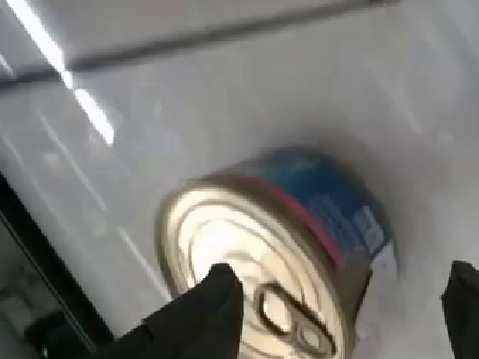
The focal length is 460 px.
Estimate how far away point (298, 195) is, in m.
0.14
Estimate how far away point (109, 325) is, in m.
0.38
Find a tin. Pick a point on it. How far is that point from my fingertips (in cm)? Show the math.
Where the fingertips would meet: at (341, 289), depth ≈ 11.0 cm
Tin: at (277, 218), depth ≈ 13.4 cm
Forward = object depth − fingertip depth = 13.4 − 11.0 = 2.4 cm
Right of the fingertips ≈ -1.7 cm
Down from the fingertips ≈ -1.6 cm
Distance = √(forward² + right² + down²) = √(2.4² + (-1.7)² + (-1.6)²) = 3.3 cm
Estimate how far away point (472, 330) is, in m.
0.09
